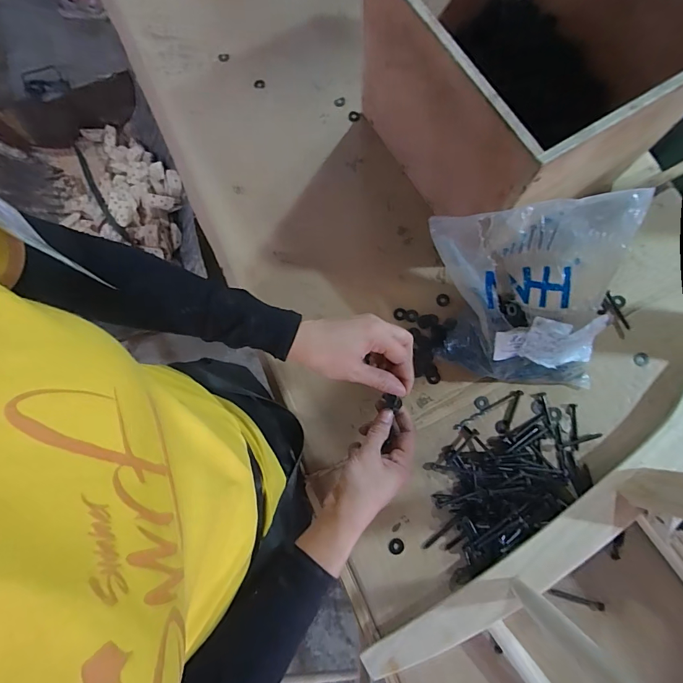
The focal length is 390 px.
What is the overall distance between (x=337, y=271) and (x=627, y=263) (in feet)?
1.386

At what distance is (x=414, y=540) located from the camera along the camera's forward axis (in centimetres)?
51.5

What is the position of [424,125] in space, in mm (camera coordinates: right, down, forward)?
(112, -291, 530)

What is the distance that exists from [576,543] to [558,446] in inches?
4.64

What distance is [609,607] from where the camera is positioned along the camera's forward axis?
490mm

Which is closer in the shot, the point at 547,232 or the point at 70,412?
the point at 70,412

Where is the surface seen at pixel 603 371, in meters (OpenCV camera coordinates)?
(0.368, 0.042, 0.552)

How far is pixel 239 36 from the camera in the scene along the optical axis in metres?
0.697

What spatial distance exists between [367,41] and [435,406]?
48.4cm

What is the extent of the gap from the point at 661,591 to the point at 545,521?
0.579ft

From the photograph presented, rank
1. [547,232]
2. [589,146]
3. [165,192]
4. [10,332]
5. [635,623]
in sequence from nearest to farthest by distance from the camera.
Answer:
[10,332] → [589,146] → [547,232] → [635,623] → [165,192]

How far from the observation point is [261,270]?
59.8cm

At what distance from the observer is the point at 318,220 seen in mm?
620

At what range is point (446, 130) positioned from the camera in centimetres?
48.6

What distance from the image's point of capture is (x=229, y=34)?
2.292 ft

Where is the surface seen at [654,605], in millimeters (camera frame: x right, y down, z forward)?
(397, 334, 498)

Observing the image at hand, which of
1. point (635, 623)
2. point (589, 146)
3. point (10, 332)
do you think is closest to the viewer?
point (10, 332)

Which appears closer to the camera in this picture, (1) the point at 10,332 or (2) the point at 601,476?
(1) the point at 10,332

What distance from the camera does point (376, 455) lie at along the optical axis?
1.319 ft

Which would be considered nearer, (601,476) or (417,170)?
(601,476)

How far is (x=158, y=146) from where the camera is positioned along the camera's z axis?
1.457 m

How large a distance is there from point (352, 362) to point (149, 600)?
252 millimetres

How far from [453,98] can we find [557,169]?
143mm
